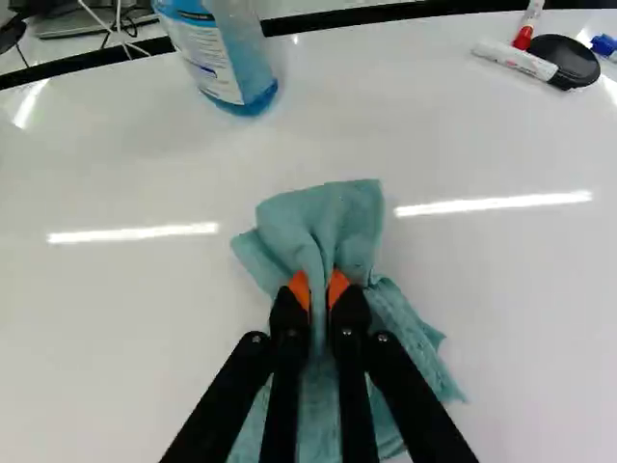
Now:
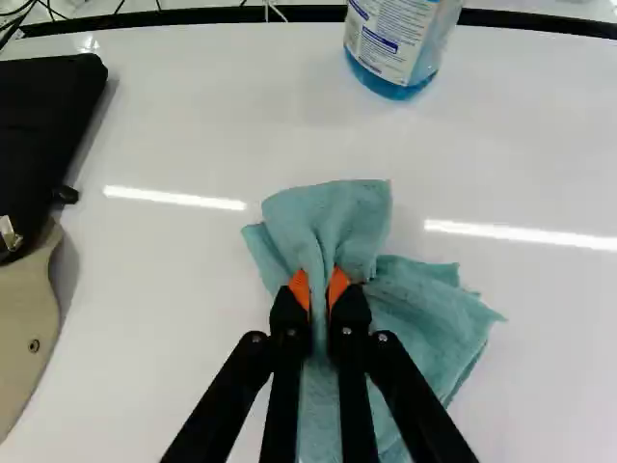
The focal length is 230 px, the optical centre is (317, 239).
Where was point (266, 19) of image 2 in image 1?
[129, 57]
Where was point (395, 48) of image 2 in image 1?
[214, 73]
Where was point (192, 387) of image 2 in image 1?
[68, 436]
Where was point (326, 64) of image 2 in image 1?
[181, 92]
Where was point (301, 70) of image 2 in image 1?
[158, 103]
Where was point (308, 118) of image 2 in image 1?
[165, 149]
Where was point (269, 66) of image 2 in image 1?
[127, 103]
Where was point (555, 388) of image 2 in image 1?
hidden
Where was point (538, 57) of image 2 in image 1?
[384, 49]
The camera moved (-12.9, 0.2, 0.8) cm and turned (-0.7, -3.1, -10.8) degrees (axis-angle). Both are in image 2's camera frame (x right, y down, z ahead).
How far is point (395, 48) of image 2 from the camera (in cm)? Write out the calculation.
Match in image 1: (214, 73)
Lens distortion: small
Without the rotation = (214, 73) rotated by (0.7, 3.1, 10.8) degrees = (260, 57)
Shift in x = 260 - 395 = -135 px
Pixels from centre = 260 - 317 = -57 px
Depth = (focal length * move right - pixels from centre * move ahead) / shift = (230 * (-12.9) - (-57) * 0.8) / (-135) = (-2967 - (-45.6)) / (-135) = -2921.4 / (-135) = 21.6 cm
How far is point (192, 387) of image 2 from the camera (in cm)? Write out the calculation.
Match in image 1: (68, 436)
Lens distortion: too large to triangulate
Depth by eye ≈ 19.1 cm
